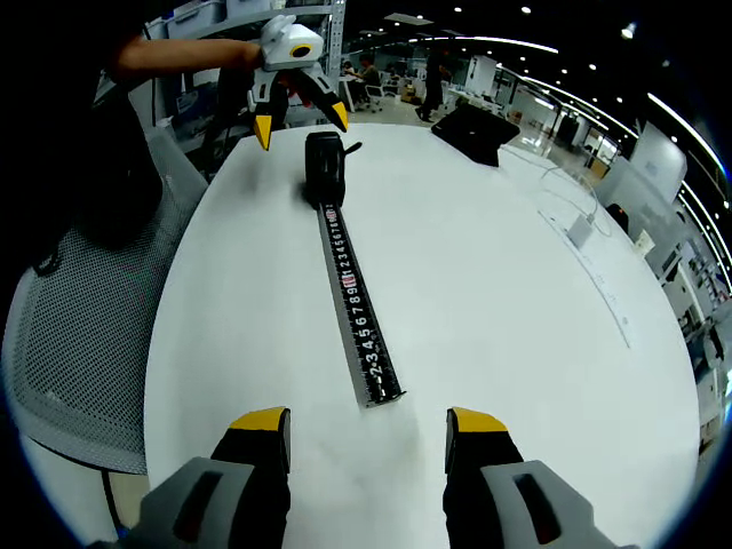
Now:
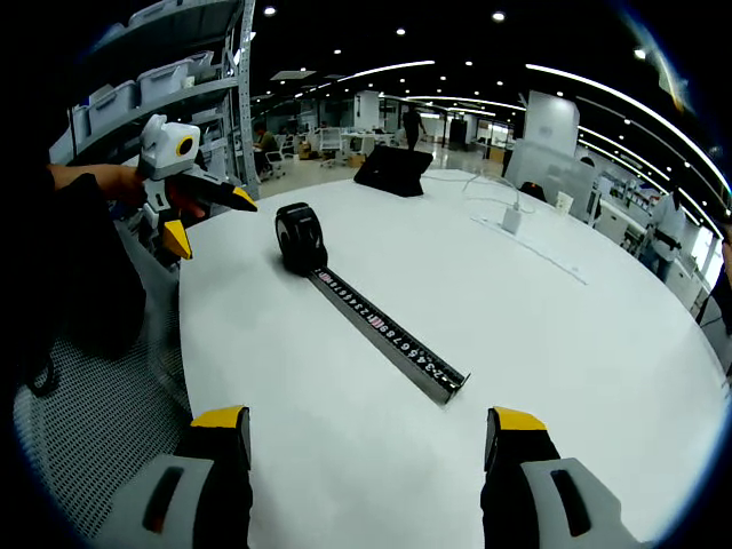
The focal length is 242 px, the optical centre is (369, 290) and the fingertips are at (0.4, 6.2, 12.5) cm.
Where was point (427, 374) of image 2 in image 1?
[362, 365]
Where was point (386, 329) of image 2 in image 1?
[353, 293]
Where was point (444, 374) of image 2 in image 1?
[382, 375]
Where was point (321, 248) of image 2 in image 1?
[341, 183]
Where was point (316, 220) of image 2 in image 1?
[339, 152]
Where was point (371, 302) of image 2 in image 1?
[356, 256]
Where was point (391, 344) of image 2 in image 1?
[346, 312]
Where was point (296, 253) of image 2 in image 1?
[313, 182]
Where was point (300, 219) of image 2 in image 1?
[323, 148]
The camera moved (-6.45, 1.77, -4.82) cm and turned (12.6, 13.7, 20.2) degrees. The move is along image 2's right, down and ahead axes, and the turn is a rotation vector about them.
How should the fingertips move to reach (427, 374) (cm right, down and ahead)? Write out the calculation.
Match in image 1: (362, 365)
Lens distortion: small
Without the rotation = (362, 365) rotated by (-12.6, -13.7, -20.2) degrees = (340, 439)
Parallax in x = 340 - 427 = -87 px
Pixels from centre = 340 - 369 = -29 px
Depth = (focal length * move right - pixels from centre * move ahead) / parallax = (242 * (-6.45) - (-29) * (-4.82)) / (-87) = (-1560.9 - 139.78) / (-87) = -1700.68 / (-87) = 19.5 cm
Right of the camera: about 5.0 cm
Down from the camera: about 7.2 cm
Offset = (right, down, depth) - fingertips = (5.0, 7.2, 19.5) - (0.4, 6.2, 12.5) = (4.6, 1.0, 7.0) cm
Is that point where the fingertips would close? no
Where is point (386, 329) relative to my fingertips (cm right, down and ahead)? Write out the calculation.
Match in image 1: (353, 293)
Lens distortion: small
Without the rotation = (353, 293) rotated by (-12.6, -13.7, -20.2) degrees = (304, 364)
Parallax in x = 304 - 386 = -82 px
Pixels from centre = 304 - 369 = -65 px
Depth = (focal length * move right - pixels from centre * move ahead) / parallax = (242 * (-6.45) - (-65) * (-4.82)) / (-82) = (-1560.9 - 313.3) / (-82) = -1874.2 / (-82) = 22.9 cm
Right of the camera = (x - centre x) * depth / focal length = (386 - 369) * 22.9 / 242 = 1.6 cm
Down from the camera = (y - centre y) * depth / focal length = (329 - 290) * 22.9 / 242 = 3.7 cm
Offset = (right, down, depth) - fingertips = (1.6, 3.7, 22.9) - (0.4, 6.2, 12.5) = (1.2, -2.5, 10.4) cm
Is that point where the fingertips would close? no
